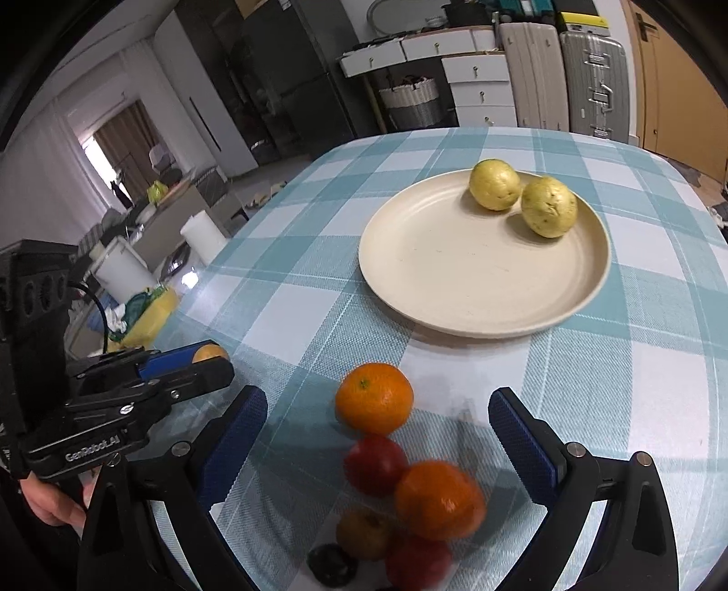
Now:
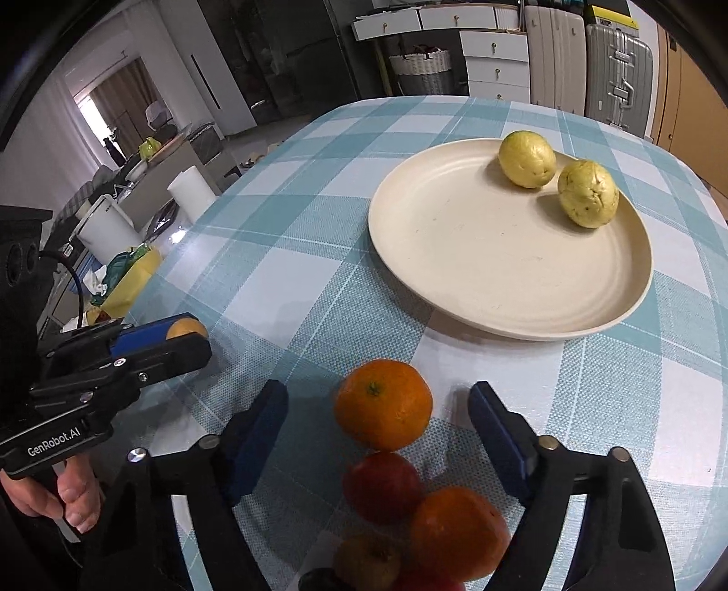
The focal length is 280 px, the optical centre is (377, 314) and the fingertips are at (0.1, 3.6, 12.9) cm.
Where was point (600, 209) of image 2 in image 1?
[557, 219]
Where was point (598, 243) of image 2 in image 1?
[563, 249]
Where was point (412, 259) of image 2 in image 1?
[397, 284]
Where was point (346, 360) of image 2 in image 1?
[346, 370]
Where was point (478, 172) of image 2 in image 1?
[455, 201]
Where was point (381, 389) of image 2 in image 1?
[368, 384]
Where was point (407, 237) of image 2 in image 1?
[393, 266]
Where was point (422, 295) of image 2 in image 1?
[405, 313]
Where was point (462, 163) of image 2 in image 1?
[440, 196]
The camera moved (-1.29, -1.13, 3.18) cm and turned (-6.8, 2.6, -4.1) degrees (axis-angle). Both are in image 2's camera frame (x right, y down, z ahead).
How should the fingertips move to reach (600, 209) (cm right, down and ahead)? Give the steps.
Match in image 1: (557, 219)
Lens distortion: too large to triangulate
Depth ≈ 12.0 cm
Right of the camera ≈ 13.5 cm
Down from the camera ≈ -6.4 cm
From the fingertips = (right, down, depth) − fingertips = (13.5, -6.4, 12.0) − (0.1, 3.6, 12.9) = (13.4, -10.0, -0.9) cm
Would closing now pinch that exact spot? no
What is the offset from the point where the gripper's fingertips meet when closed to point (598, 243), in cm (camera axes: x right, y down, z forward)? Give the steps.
Match in image 1: (563, 249)
Lens distortion: too large to triangulate
Depth ≈ 13.8 cm
Right of the camera ≈ 14.7 cm
Down from the camera ≈ -4.7 cm
From the fingertips = (right, down, depth) − fingertips = (14.7, -4.7, 13.8) − (0.1, 3.6, 12.9) = (14.6, -8.3, 0.9) cm
Would closing now pinch that exact spot? no
